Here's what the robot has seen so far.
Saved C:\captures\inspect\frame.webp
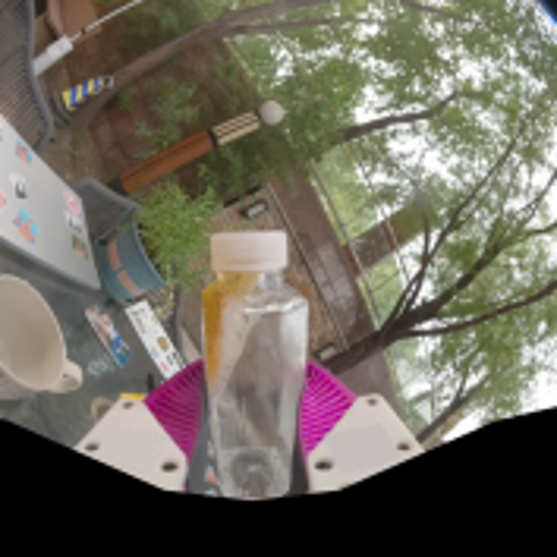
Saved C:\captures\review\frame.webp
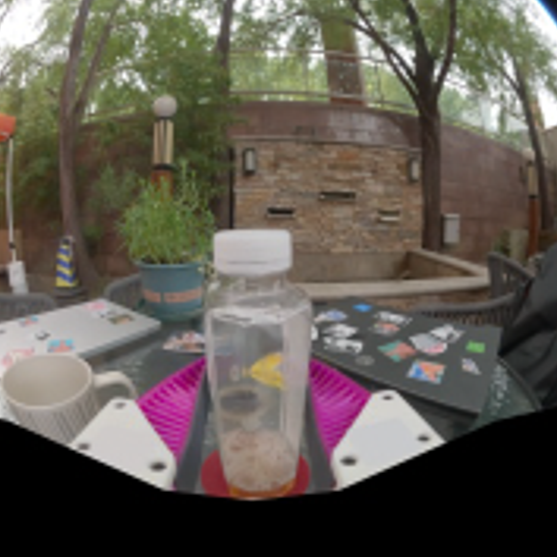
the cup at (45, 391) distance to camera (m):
0.16
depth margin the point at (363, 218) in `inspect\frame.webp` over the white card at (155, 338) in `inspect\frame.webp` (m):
2.90
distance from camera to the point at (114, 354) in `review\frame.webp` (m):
0.35
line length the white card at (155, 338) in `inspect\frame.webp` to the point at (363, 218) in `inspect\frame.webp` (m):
3.38
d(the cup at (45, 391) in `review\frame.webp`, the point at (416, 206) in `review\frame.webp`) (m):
3.79
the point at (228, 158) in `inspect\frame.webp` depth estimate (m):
2.56
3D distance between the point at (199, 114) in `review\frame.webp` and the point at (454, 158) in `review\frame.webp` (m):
3.46
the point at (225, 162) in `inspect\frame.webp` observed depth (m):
2.59
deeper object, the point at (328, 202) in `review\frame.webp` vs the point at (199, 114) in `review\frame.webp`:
point at (328, 202) in `review\frame.webp`
